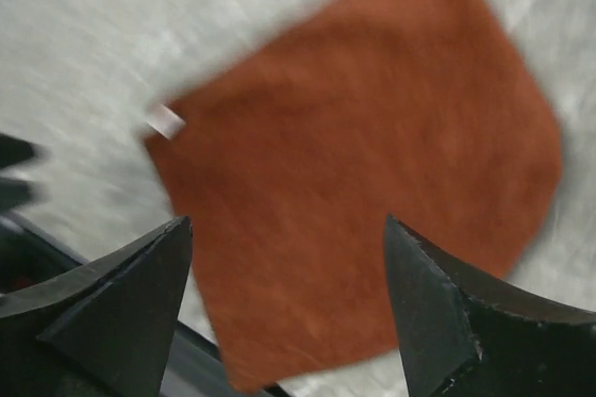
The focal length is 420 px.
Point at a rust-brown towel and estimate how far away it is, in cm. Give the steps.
Position in the image: (396, 103)
Edge pixels: (197, 279), (523, 63)
Apparent size = √((523 - 197)² + (279 - 63)²) = 391 px
Real size ≈ 33.3 cm
Depth = focal length × real size / apparent size = 420 × 33.3 / 391 = 35.8 cm
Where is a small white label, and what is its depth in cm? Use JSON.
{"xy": [165, 121], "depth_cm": 43.4}
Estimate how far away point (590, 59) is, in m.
0.281
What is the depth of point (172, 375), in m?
0.413
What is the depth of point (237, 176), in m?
0.390
